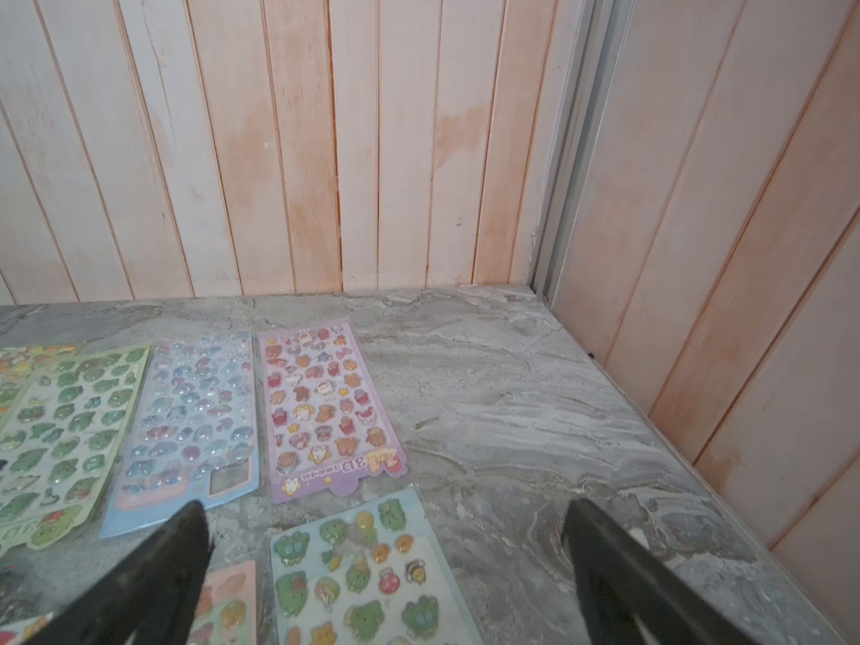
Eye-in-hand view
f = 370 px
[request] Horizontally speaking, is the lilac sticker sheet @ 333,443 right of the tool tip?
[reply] No
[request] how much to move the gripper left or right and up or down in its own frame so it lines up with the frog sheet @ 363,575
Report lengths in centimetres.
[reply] 1.7 centimetres left, 13.0 centimetres down
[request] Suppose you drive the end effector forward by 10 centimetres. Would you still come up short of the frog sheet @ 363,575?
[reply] No
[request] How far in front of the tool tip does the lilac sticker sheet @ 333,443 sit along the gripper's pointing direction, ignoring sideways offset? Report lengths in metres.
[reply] 0.151 metres
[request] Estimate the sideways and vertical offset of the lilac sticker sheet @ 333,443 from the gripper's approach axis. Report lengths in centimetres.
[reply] 4.7 centimetres left, 12.5 centimetres down
